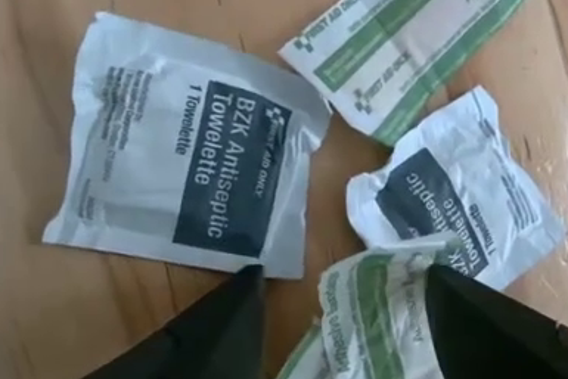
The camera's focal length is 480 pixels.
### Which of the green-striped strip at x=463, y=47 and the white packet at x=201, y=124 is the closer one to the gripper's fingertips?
the white packet

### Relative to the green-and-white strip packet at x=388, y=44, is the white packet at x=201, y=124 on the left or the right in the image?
left

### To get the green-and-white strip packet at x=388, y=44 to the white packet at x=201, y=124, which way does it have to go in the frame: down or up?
down

